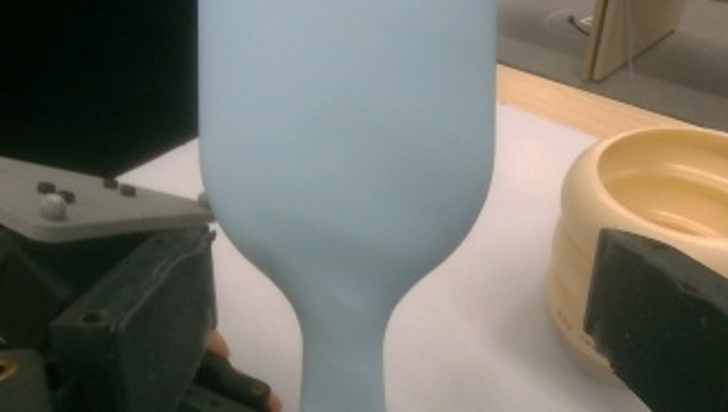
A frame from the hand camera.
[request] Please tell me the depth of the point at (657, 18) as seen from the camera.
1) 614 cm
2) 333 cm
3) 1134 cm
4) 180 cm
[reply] 4
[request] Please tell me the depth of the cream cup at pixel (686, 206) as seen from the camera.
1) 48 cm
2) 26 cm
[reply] 2
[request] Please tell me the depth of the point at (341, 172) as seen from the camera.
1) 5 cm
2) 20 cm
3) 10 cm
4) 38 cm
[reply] 3
